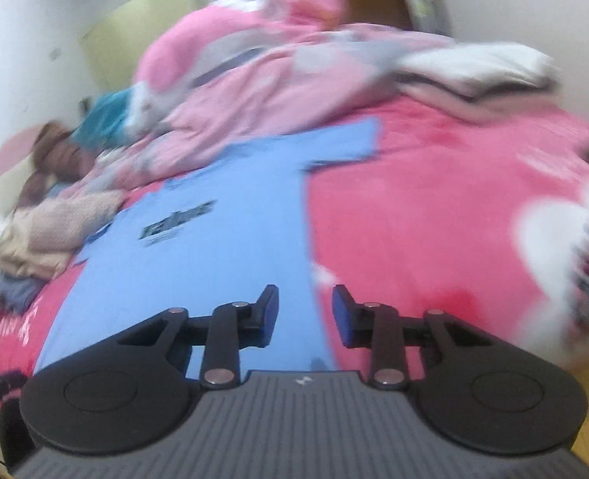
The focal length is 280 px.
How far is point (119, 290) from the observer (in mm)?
359

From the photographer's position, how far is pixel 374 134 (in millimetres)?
438

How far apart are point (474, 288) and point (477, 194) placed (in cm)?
11.2

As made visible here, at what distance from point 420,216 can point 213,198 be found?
1.125 feet

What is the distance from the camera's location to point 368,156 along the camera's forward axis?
0.382m

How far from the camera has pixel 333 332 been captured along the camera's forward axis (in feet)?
0.657

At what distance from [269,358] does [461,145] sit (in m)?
0.335

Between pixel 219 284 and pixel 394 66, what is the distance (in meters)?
0.586

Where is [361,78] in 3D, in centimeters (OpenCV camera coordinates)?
(14.3, -34.6, 54.0)

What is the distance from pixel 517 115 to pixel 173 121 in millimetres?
850

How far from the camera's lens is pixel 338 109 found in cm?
56.0

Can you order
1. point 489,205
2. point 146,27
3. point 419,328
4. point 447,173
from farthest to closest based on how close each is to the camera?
point 146,27, point 447,173, point 489,205, point 419,328

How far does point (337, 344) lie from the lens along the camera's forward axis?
0.633 feet

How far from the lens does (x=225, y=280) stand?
0.941 feet

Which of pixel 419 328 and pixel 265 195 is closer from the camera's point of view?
pixel 419 328

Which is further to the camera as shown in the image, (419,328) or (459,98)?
(459,98)

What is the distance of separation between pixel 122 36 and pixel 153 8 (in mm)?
356

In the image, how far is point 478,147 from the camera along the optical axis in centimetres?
29.7

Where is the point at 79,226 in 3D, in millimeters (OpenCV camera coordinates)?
(-574, -24, 613)

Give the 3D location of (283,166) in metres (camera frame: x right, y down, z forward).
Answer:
(-0.019, -0.116, 0.452)

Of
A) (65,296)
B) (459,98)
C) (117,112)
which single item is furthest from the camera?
(117,112)

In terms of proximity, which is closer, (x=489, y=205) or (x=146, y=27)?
(x=489, y=205)

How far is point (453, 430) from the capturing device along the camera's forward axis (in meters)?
0.037
